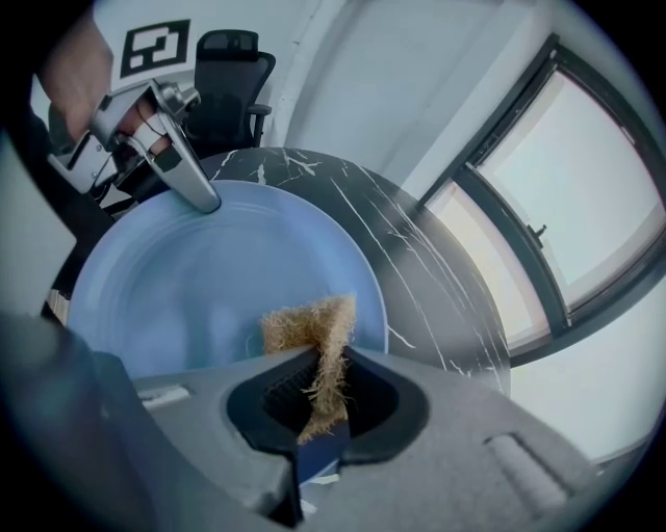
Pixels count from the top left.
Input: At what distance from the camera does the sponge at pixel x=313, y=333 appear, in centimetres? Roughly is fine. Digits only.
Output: 11
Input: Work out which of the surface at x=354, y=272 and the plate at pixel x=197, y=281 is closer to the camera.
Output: plate at pixel x=197, y=281
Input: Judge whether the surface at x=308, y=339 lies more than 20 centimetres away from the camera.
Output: No.
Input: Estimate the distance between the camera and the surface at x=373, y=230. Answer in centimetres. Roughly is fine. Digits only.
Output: 25
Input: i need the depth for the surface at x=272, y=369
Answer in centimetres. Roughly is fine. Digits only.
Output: 7
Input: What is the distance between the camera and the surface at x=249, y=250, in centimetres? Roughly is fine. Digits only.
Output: 14
